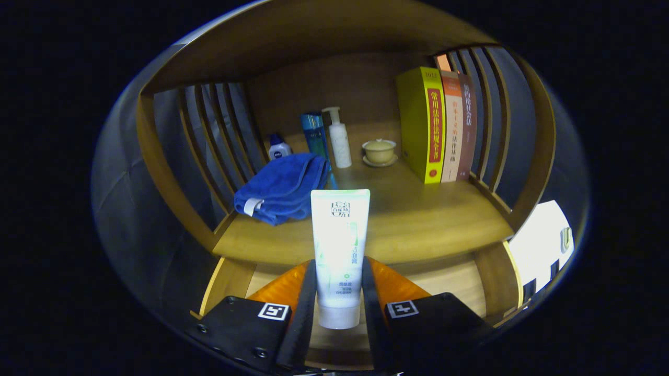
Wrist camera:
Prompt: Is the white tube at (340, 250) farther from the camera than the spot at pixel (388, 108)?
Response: No.

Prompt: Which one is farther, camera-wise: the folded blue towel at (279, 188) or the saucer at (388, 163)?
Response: The saucer.

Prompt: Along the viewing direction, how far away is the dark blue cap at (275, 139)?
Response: 17.9 in.

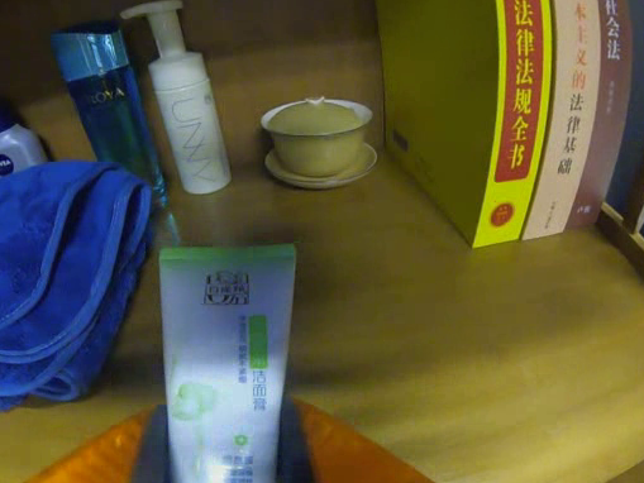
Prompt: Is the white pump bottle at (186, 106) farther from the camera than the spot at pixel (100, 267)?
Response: Yes.

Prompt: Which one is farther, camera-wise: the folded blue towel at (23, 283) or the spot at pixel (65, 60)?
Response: The spot at pixel (65, 60).

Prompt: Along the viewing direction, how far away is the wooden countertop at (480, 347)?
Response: 8.6 in.

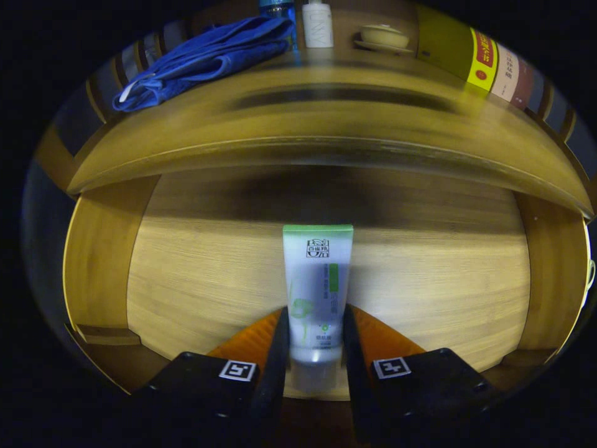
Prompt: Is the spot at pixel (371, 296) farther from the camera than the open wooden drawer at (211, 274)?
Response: No.

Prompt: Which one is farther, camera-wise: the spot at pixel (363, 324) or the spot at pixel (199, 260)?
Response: The spot at pixel (199, 260).

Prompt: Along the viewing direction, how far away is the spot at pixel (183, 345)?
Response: 5.6 in.

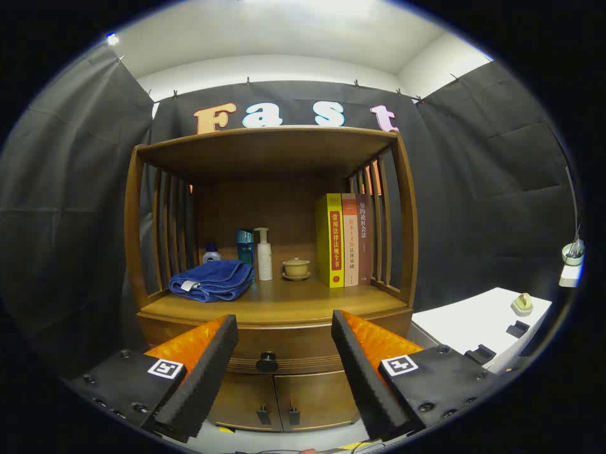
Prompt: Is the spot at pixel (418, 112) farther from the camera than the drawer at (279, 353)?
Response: Yes.

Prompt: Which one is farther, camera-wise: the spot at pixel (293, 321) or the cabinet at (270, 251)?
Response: The cabinet at (270, 251).

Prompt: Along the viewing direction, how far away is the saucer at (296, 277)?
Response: 26.0 in.

